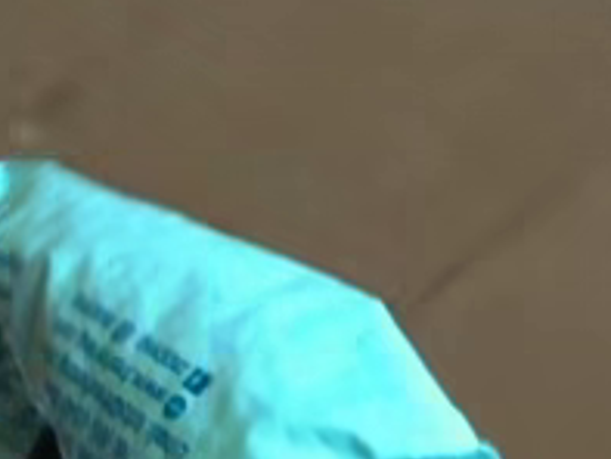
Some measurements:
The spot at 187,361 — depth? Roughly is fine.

The camera is 7 centimeters from the spot at 187,361.

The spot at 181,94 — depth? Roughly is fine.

The camera is 21 centimeters from the spot at 181,94.

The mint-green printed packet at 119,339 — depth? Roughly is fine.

The camera is 8 centimeters from the mint-green printed packet at 119,339.

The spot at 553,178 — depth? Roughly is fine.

The camera is 22 centimeters from the spot at 553,178.

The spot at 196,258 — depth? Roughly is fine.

The camera is 8 centimeters from the spot at 196,258.

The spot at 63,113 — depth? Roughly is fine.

The camera is 21 centimeters from the spot at 63,113.

